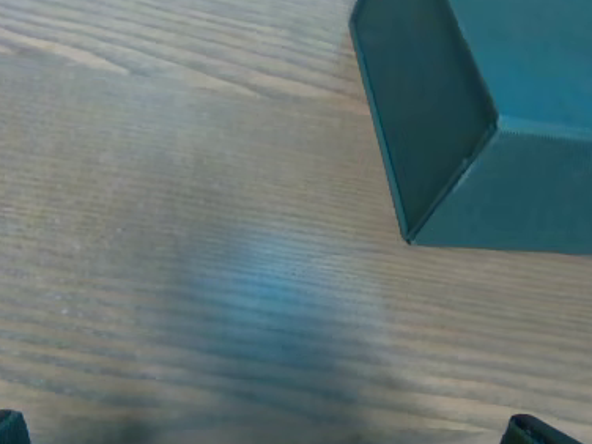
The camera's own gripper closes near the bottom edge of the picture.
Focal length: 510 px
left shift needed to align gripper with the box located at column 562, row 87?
no

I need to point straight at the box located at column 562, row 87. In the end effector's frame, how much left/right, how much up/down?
It's 124 millimeters to the right and 45 millimeters up in the gripper's frame.

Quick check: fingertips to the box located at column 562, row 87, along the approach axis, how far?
I'd say 146 millimeters.

